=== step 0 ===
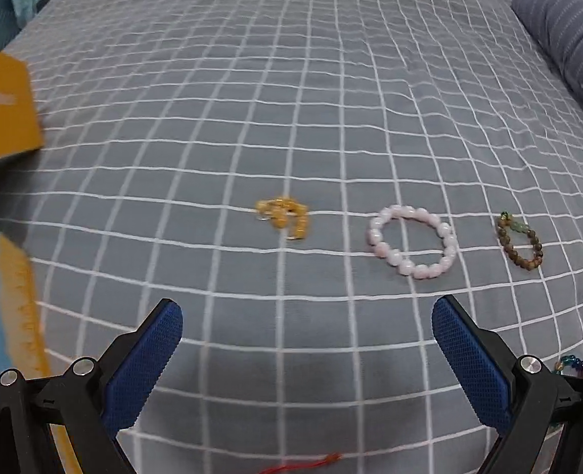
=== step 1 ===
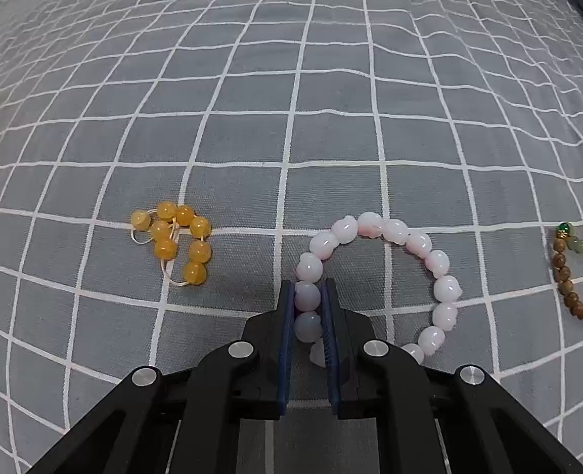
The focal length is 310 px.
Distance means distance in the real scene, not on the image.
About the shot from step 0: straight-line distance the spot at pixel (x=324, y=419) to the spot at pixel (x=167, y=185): 23 cm
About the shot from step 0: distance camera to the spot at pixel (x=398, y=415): 18 cm
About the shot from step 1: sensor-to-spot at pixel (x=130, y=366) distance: 11 cm
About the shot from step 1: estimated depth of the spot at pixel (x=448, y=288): 12 cm
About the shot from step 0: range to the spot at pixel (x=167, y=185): 26 cm
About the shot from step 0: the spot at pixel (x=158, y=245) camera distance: 23 cm
